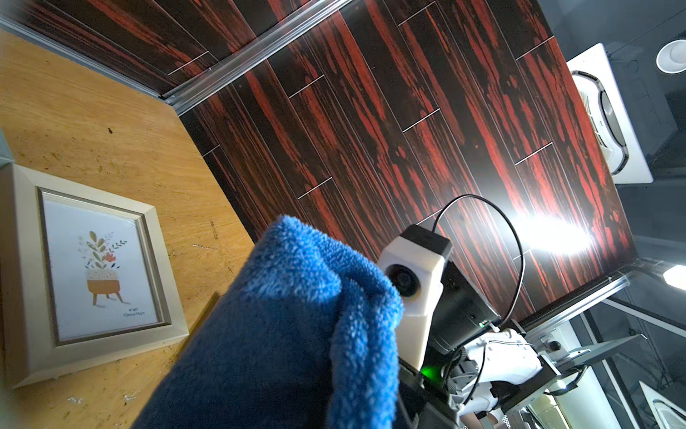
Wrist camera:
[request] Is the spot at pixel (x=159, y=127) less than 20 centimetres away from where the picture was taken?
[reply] no
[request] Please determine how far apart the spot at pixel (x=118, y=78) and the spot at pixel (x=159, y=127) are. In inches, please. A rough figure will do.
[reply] 4 inches
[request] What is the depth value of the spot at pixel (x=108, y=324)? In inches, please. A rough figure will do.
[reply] 10 inches
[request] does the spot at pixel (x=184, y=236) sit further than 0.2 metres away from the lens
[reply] yes
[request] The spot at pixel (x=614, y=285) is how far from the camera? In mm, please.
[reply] 716 millimetres
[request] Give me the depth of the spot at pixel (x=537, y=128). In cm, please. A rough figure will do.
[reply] 67 centimetres
